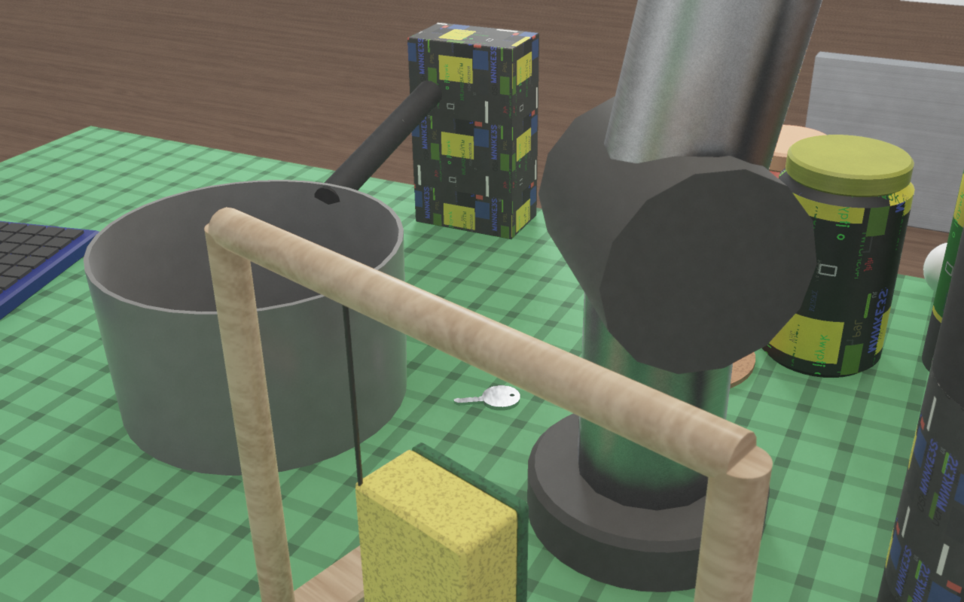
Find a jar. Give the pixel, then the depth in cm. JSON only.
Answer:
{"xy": [849, 251], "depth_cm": 66.8}

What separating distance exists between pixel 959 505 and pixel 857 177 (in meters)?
0.27

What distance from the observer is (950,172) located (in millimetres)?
2460

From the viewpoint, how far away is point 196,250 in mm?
752

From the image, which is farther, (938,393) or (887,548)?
(887,548)

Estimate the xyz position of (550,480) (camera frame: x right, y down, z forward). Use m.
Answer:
(0.038, 0.099, 0.570)

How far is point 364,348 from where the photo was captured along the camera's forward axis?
0.63m

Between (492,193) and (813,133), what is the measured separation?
0.906 ft

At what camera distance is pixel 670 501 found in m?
0.55

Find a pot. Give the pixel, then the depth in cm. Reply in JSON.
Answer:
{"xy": [295, 336], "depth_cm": 59.4}

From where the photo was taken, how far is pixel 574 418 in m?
0.62

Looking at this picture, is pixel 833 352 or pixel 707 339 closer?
pixel 707 339

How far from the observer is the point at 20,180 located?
41.96 inches

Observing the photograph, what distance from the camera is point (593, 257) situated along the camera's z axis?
46.5 cm

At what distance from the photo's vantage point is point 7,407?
27.58 inches

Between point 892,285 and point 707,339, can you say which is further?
point 892,285

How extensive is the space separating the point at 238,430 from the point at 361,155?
365 mm

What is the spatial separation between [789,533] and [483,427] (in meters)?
0.20

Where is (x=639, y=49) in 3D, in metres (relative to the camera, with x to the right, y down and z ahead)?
(0.070, -0.112, 0.458)
